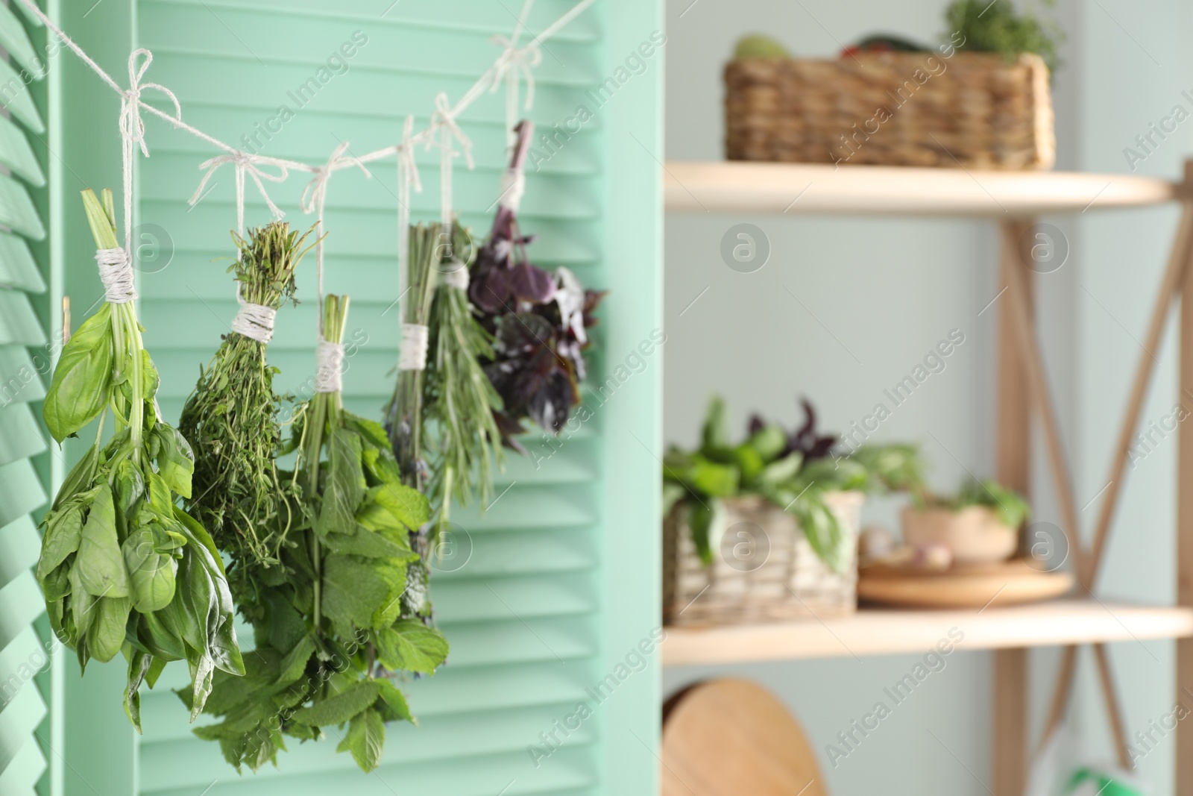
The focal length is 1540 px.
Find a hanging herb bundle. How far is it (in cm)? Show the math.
Position in the image: (128, 509)
Opposite edges: (85, 195), (137, 724)
Span in pixels = √((137 - 85)² + (724 - 195)²) = 532 px
True span ≈ 30.5 cm
Distance from the camera = focal length × true span / span in pixels = 1540 × 30.5 / 532 = 88.3 cm
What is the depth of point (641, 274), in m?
1.175
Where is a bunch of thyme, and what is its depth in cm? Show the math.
Position in the image: (244, 418)
Opposite edges: (236, 590), (262, 228)
Span in pixels = √((262 - 236)² + (590 - 228)²) = 363 px
True span ≈ 22.8 cm
Distance from the camera = focal length × true span / span in pixels = 1540 × 22.8 / 363 = 96.7 cm
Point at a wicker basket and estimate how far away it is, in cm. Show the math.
Position in the image: (892, 110)
Opposite edges: (725, 107), (1050, 113)
Span in pixels = √((1050 - 725)² + (113 - 107)²) = 325 px
True span ≈ 29.0 cm
Distance from the camera = focal length × true span / span in pixels = 1540 × 29.0 / 325 = 137.4 cm
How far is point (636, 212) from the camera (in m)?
1.170
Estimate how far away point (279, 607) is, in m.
1.019
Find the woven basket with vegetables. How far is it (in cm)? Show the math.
Position in the image: (769, 521)
Opposite edges: (663, 579), (912, 445)
Span in pixels = √((912 - 663)² + (579 - 445)²) = 283 px
True span ≈ 25.1 cm
Distance from the camera = focal length × true span / span in pixels = 1540 × 25.1 / 283 = 136.6 cm
